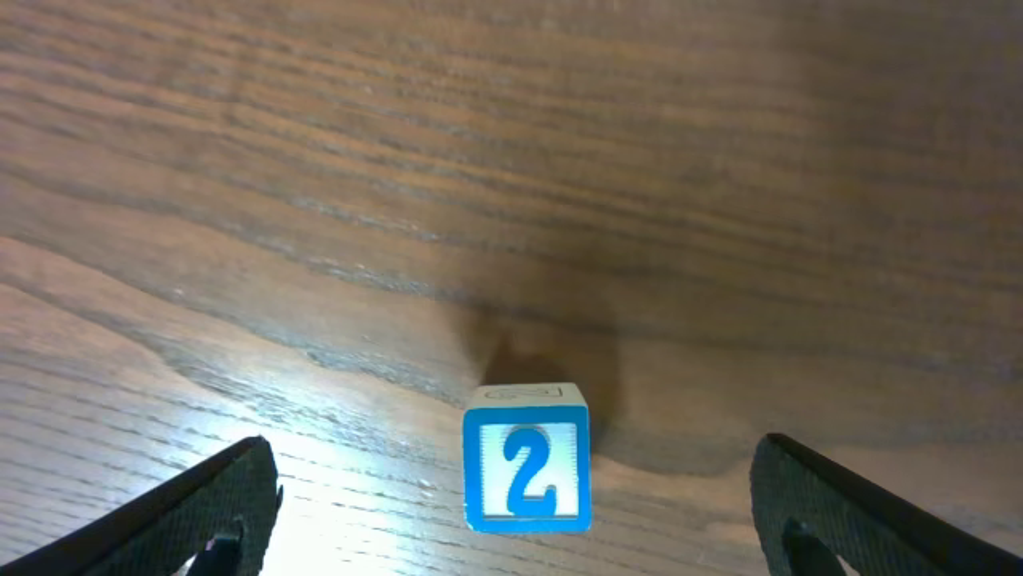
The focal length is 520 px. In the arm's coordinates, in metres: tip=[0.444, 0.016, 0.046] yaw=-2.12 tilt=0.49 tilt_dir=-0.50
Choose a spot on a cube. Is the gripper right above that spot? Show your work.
Cube: pixel (528, 418)
Spot straight below the gripper: (509, 441)
Gap right in the picture: about 0.004 m
Gap up in the picture: about 0.006 m
Picture right, in the arm's axes = (cos(yaw), sin(yaw)) = (cos(-2.12), sin(-2.12)) = (-0.522, -0.853)
Picture up, in the arm's axes = (-sin(yaw), cos(yaw)) = (0.853, -0.522)
Move = gap right * picture right + gap up * picture up = 0.004 * (-0.522, -0.853) + 0.006 * (0.853, -0.522) = (0.003, -0.007) m
Target = tip + move = (0.444, 0.016) + (0.003, -0.007) = (0.447, 0.009) m
Distance to move = sqrt(0.003^2 + (-0.007)^2) = 0.008 m
Lined up (within 0.02 m)? 0.008 < 0.02, so yes
